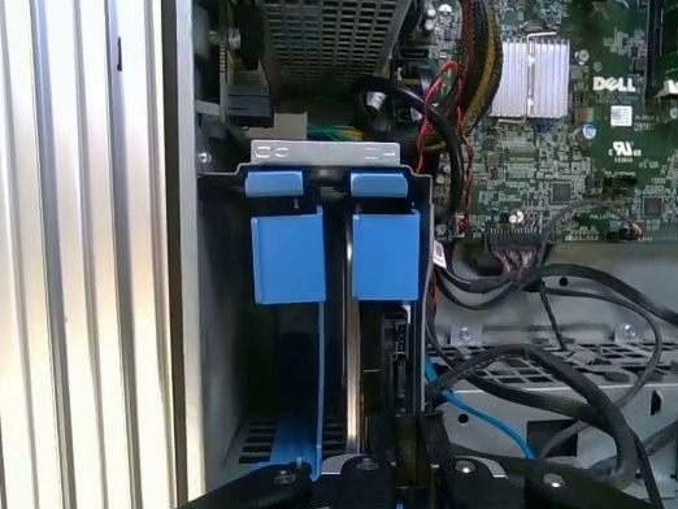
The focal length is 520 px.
Which one's further back, the disk at pixel (386,256) or pixel (507,37)?
Answer:
Pixel (507,37) lies farther out.
For my depth test, please say which of pixel (476,296) and pixel (446,151) is the farther object.
Answer:
Pixel (476,296), by depth.
What is the distance between the camera and pixel (452,166)? Round it.
Answer:
Estimated at 0.23 m.
Pixel (127,42): more than 0.4 m from the lens or not? Answer yes or no.
Answer:
no
